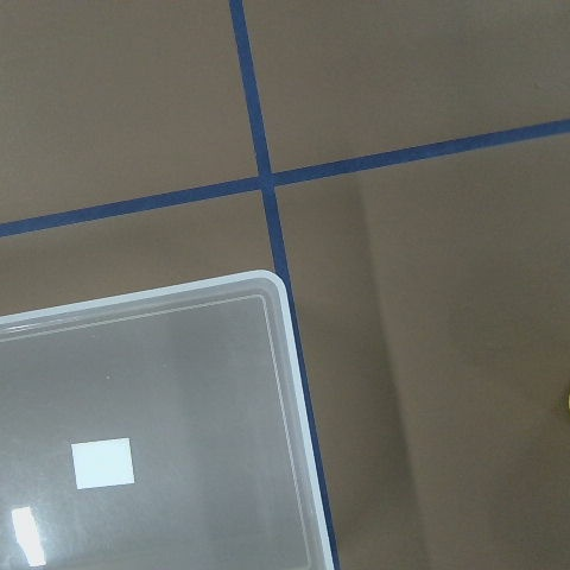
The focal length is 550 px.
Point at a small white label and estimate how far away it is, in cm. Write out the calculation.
Pixel: (102, 463)
Opposite edges: (74, 467), (130, 460)
Size in the image = √((130 - 74)² + (467 - 460)²) = 56 px
Actual size ≈ 4.4 cm
Depth = focal length × actual size / size in the image = 550 × 4.4 / 56 = 43.2 cm
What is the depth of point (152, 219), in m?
0.423
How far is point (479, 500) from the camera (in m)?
0.411
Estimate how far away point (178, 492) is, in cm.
41.9
